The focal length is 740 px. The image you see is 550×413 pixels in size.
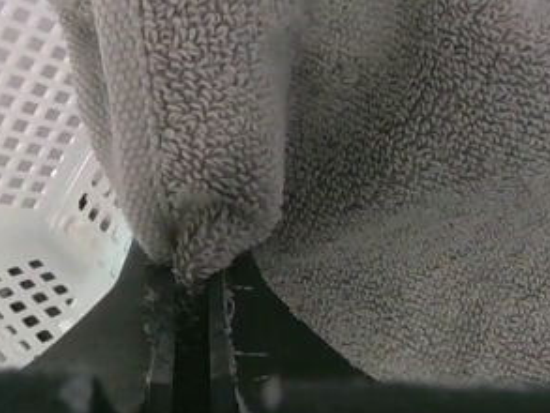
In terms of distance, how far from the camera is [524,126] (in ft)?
0.475

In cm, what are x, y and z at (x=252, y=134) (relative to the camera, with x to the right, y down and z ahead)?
(-0.4, -1.1, 10.8)

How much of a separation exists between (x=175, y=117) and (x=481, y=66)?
0.065 meters

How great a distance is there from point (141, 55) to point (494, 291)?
0.296 feet

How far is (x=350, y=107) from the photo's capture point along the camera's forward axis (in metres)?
0.136

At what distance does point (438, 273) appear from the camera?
154mm

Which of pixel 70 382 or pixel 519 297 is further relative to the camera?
pixel 519 297

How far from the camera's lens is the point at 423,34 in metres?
0.135

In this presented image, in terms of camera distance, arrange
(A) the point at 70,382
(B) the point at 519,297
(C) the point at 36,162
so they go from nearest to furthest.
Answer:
(A) the point at 70,382
(B) the point at 519,297
(C) the point at 36,162

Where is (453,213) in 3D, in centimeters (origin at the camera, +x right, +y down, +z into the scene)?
(3.5, 0.1, 15.1)

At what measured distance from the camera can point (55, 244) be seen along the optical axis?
1.272 ft

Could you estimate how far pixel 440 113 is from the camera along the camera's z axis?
142mm

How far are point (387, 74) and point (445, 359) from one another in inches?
2.41

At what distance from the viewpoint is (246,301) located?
0.102m

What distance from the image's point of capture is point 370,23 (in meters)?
0.128

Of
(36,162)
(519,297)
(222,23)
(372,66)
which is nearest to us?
(222,23)

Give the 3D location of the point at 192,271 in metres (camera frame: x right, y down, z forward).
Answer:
(-0.013, 0.009, 0.110)

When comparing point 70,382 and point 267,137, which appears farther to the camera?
point 267,137

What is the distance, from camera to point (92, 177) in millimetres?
381

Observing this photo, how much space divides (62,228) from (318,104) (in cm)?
28.7

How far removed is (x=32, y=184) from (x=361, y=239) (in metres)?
0.264

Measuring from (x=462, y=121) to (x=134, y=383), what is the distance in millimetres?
92

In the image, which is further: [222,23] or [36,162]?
[36,162]
